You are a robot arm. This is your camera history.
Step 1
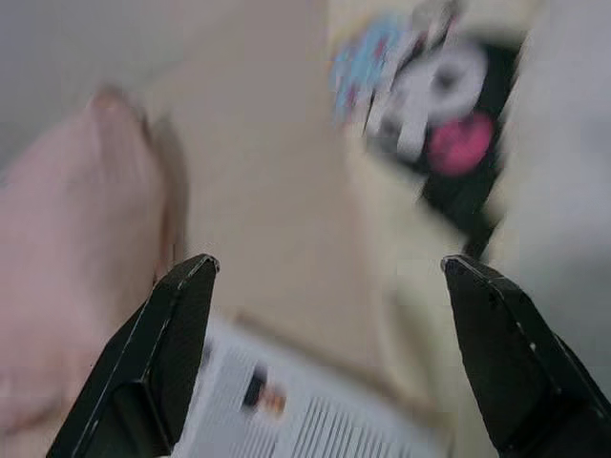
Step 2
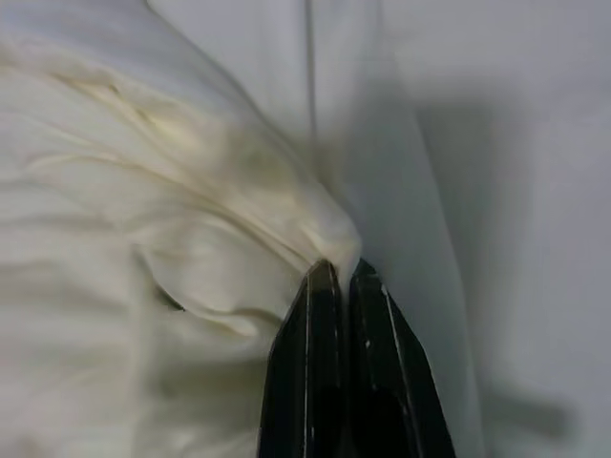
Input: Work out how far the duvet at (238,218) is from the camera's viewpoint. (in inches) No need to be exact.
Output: 4 inches
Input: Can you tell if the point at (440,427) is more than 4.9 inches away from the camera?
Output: no
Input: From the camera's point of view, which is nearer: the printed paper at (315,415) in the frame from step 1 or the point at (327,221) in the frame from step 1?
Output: the printed paper at (315,415) in the frame from step 1
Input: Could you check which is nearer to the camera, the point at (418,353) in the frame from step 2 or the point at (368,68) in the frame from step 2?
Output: the point at (418,353) in the frame from step 2
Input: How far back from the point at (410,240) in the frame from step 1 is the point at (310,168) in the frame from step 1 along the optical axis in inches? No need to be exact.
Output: 5 inches
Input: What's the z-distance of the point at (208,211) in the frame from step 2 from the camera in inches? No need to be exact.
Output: 4 inches
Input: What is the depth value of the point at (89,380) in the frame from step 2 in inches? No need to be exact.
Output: 4 inches
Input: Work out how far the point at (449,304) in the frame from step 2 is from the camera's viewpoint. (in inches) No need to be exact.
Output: 4 inches
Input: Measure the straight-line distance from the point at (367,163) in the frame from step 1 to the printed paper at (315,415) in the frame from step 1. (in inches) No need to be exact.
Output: 7 inches
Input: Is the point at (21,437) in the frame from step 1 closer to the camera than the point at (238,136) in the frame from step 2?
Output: no
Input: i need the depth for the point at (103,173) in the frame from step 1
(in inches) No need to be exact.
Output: 16 inches
